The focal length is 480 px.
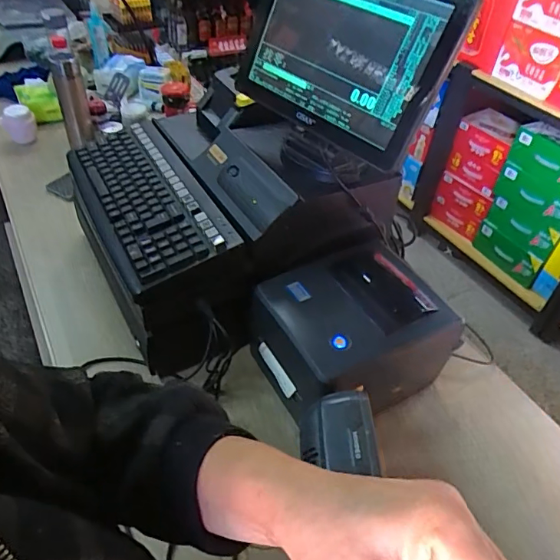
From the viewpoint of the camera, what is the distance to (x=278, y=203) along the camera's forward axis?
64.5cm

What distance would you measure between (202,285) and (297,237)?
0.489ft

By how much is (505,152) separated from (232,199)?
63.04 inches

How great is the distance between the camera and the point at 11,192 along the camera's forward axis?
1029 mm

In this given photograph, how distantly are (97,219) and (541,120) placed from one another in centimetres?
174.2

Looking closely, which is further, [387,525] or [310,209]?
[310,209]

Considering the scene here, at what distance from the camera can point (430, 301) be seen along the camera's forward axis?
0.656m

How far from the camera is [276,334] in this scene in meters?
0.683

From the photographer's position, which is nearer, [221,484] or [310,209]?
[221,484]

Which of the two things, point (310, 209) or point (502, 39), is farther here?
point (502, 39)

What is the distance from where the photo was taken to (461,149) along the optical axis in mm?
2079

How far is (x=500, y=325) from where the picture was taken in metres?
2.085

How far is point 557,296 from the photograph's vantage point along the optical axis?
1.926m

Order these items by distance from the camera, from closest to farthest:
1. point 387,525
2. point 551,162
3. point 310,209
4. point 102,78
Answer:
point 387,525 → point 310,209 → point 102,78 → point 551,162

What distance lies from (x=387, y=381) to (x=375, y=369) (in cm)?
5.1

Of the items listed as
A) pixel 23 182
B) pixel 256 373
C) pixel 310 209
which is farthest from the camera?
pixel 23 182

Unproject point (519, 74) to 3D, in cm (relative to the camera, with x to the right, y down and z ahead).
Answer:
(87.9, -75.2, 176.9)

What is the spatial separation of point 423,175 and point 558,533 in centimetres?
197.6

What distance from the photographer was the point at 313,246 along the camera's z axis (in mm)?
699

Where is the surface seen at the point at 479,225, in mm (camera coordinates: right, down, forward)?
(879, -238, 2122)

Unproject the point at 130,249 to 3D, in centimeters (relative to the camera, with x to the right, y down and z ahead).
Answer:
(-19.9, -4.1, 64.5)

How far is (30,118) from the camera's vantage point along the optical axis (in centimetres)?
114.4

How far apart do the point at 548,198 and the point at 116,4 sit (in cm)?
162.5
